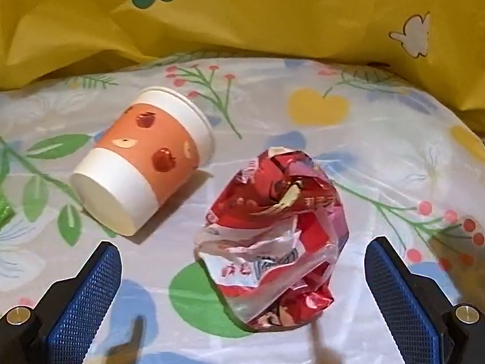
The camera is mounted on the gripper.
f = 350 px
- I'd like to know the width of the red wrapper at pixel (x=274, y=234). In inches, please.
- 3.1 inches.
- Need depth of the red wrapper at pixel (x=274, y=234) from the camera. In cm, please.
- 16.5 centimeters.
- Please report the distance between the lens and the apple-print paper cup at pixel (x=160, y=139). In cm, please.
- 20.3 centimeters.
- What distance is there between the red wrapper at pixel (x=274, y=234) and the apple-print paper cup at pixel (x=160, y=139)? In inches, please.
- 3.5 inches.
